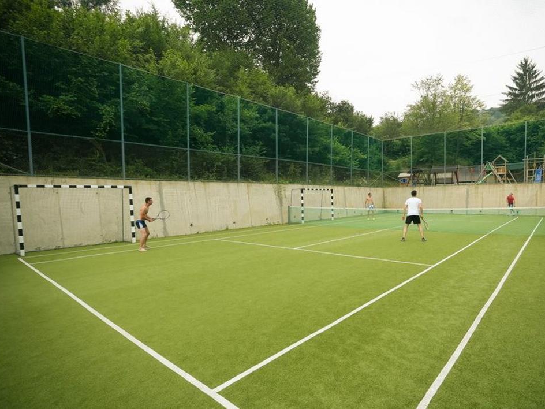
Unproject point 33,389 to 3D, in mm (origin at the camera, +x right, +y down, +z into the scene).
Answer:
(-2294, 1774, 2984)

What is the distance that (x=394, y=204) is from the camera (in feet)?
109

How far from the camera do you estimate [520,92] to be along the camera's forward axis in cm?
6881

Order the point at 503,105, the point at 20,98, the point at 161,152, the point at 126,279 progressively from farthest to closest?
1. the point at 503,105
2. the point at 161,152
3. the point at 20,98
4. the point at 126,279

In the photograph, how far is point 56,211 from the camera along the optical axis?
1186cm

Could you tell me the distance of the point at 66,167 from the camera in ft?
41.1

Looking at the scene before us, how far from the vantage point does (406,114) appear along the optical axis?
59149mm

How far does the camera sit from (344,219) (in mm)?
24035

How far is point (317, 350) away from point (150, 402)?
1.83m

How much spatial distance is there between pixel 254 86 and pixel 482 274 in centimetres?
2851

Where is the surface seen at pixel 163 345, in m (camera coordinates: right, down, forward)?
(-1.34, 1.73, 3.83)

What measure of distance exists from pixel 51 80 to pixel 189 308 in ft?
41.7

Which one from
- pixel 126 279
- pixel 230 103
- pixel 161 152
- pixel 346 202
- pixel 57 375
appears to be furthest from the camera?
pixel 346 202

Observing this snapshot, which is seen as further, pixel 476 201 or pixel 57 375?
pixel 476 201

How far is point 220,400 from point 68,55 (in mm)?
15582

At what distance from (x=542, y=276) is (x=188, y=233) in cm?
1368

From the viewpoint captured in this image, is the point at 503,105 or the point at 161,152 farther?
the point at 503,105

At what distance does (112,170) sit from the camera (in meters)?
13.8

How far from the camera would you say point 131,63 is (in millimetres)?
20482

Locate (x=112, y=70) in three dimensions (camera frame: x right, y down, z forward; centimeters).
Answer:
(-736, -615, 1432)

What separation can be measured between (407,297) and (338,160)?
74.6 feet

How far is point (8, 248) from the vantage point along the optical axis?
422 inches

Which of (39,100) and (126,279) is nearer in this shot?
(126,279)
